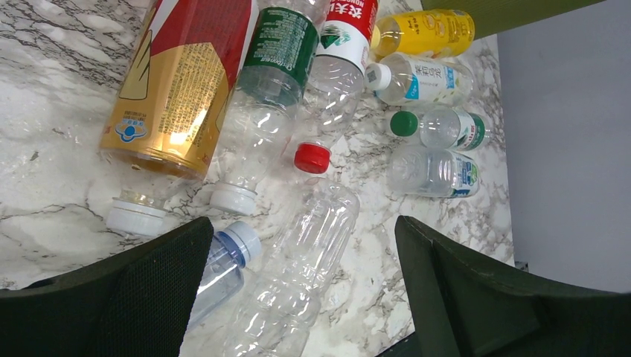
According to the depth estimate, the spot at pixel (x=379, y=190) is 16.5 inches from the camera.
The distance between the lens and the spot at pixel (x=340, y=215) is 13.5 inches.
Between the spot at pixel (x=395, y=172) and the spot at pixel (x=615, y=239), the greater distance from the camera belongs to the spot at pixel (x=615, y=239).
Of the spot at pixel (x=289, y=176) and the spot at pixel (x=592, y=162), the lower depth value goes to the spot at pixel (x=289, y=176).
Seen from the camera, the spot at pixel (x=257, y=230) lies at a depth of 11.7 inches.
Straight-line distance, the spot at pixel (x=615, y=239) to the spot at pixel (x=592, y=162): 6.4 inches.
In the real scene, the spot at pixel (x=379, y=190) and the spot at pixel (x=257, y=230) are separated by 7.3 inches, point to point.
